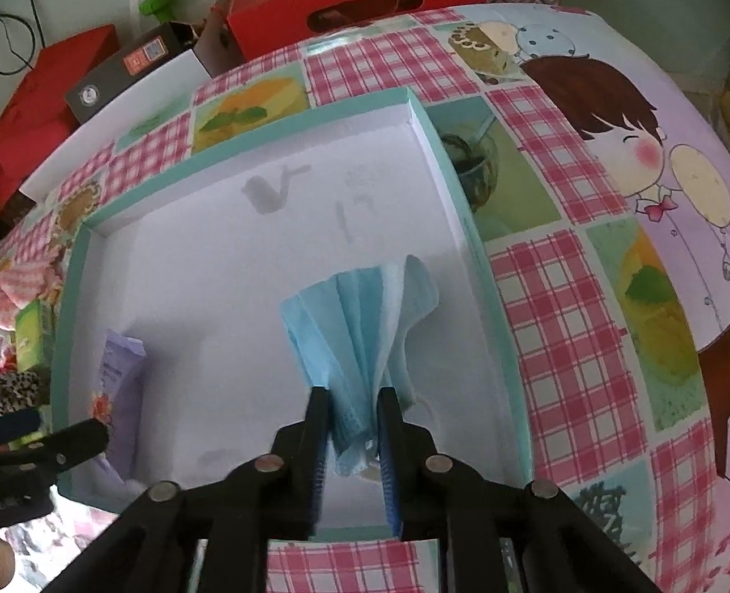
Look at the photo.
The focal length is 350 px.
[request] Which lies at the greater depth: point (270, 501) or the blue face mask seen at (358, 326)?
(A) point (270, 501) (B) the blue face mask seen at (358, 326)
[reply] B
[request] What's the depth to point (294, 38)?
(A) 59.7cm (B) 19.4cm (C) 104.9cm (D) 34.0cm
[reply] D
[request] How far would I have to move to get from the blue face mask seen at (358, 326) to point (270, 501) in a straight line?
(A) 4.3cm (B) 8.1cm
[reply] B
[request] How far is point (332, 67) from point (294, 38)?
(A) 30.4cm (B) 15.8cm
[reply] B
[request] What's the camera depth reading for point (89, 421)?
(A) 5.7cm (B) 2.6cm (C) 12.5cm (D) 27.4cm
[reply] C
[request] How far back from point (589, 491) is point (287, 13) along the optical axis?
(A) 67.0cm (B) 36.4cm (C) 19.7cm (D) 10.7cm
[reply] C
[request] Say whether point (528, 355) sits closer to the lens than point (332, 67) does.
(A) Yes (B) No
[reply] A
[request] How much is the distance from point (89, 421) to point (589, 491)?
(A) 46.9cm (B) 89.9cm (C) 172.3cm (D) 24.4cm
[reply] D
